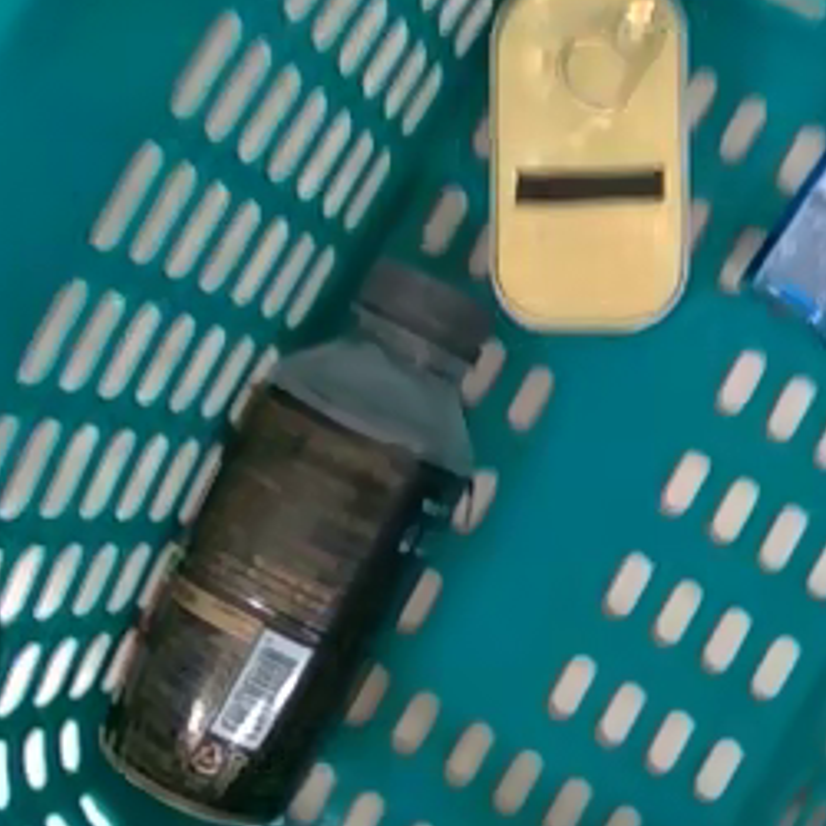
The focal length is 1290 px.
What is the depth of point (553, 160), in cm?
37.3
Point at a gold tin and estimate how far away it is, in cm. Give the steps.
Position in the image: (589, 47)
Edges: (493, 151), (685, 151)
Size in the image = 685 - 493 = 192 px
Physical size ~ 5.5 cm
Distance from the camera = focal length * physical size / size in the image = 1290 * 5.5 / 192 = 37.0 cm
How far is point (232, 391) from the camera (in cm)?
37.3
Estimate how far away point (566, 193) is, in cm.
37.3
